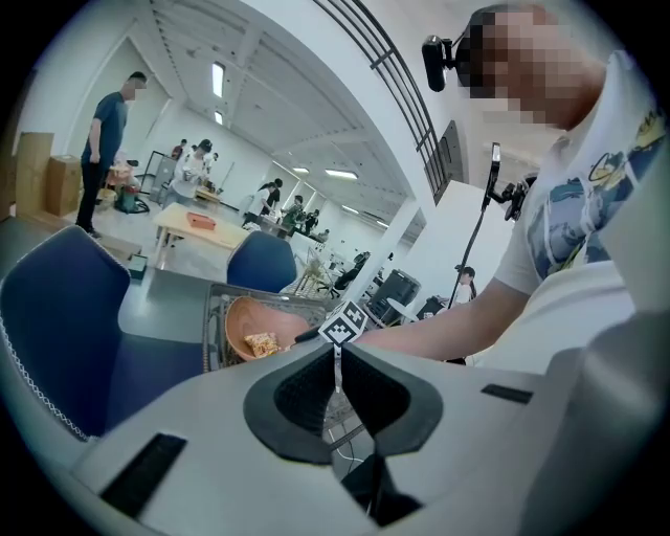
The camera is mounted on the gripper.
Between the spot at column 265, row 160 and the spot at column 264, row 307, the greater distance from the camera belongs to the spot at column 265, row 160.
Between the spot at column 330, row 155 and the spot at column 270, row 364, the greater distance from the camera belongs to the spot at column 330, row 155.
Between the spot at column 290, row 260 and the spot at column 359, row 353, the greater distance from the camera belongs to the spot at column 290, row 260.
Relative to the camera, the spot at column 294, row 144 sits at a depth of 354.8 cm.
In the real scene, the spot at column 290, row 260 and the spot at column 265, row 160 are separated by 591.4 cm, point to point.
